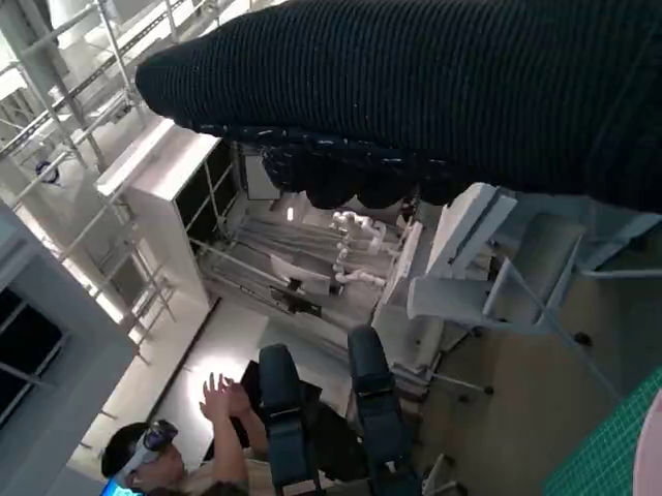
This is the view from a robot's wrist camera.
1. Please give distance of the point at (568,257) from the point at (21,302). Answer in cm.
314.6cm.
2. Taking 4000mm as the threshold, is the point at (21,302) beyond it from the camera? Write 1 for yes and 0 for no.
0
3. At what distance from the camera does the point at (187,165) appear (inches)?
132.7in.
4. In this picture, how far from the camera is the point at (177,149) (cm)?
345.0cm.
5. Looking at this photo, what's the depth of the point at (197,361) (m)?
4.523m.
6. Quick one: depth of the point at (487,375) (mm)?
2905mm.
